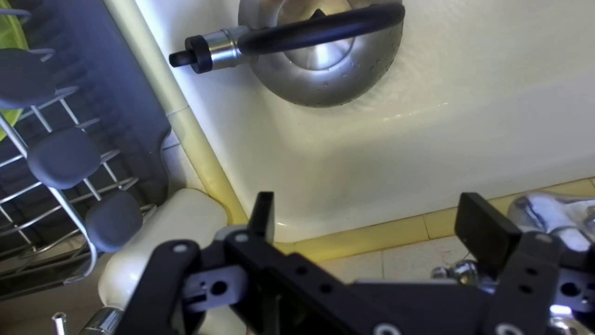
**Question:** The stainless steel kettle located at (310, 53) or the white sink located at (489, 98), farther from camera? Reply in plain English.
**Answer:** Between the stainless steel kettle located at (310, 53) and the white sink located at (489, 98), the object deeper in the scene is the white sink.

